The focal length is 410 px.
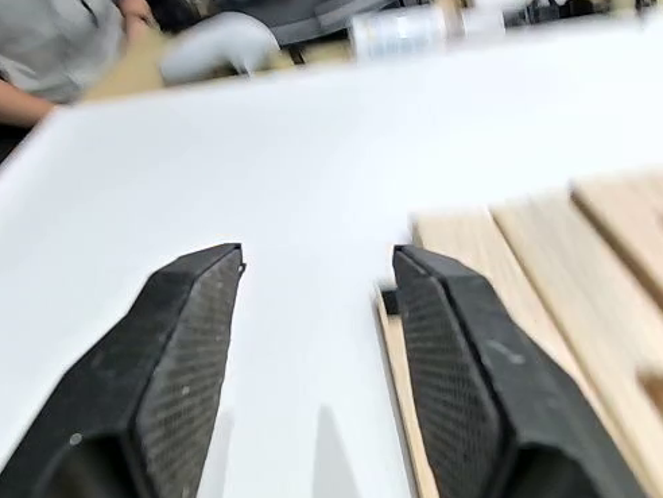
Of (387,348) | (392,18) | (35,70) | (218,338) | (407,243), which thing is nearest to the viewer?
(218,338)

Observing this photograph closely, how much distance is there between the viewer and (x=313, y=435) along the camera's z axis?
0.517ft

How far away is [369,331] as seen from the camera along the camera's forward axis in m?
0.185

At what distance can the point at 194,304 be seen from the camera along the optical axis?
6.9cm

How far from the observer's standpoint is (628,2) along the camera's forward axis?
1.227ft

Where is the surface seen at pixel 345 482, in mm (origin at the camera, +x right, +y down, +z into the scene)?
(5, 82, 145)

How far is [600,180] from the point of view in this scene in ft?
0.640

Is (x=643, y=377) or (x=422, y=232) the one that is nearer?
(x=643, y=377)

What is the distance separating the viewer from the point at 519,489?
0.055 metres

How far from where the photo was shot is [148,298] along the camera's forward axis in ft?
0.220

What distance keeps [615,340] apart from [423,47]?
31.0 cm

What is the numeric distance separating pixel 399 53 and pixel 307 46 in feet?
0.360

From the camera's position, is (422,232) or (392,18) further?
(392,18)

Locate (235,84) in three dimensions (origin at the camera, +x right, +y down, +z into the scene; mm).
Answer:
(-93, -158, 388)

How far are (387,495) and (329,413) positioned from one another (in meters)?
0.035

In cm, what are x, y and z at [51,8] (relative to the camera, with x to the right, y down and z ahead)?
(-55.1, -47.2, 78.0)

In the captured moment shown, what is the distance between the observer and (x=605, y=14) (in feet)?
1.194

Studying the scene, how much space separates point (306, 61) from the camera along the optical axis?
40.7cm

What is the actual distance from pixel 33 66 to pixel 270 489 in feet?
3.279

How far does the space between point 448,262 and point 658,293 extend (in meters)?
0.122

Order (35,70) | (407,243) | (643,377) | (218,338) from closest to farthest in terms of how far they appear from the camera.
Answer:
1. (218,338)
2. (643,377)
3. (407,243)
4. (35,70)

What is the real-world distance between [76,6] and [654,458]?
1.056 metres

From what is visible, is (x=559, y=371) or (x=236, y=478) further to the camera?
(x=236, y=478)
